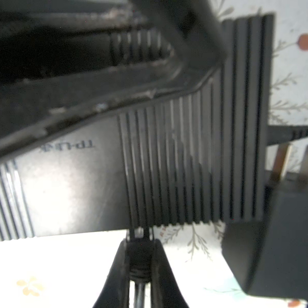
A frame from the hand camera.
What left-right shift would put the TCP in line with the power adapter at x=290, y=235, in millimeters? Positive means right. +60
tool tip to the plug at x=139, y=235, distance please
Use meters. 0.013
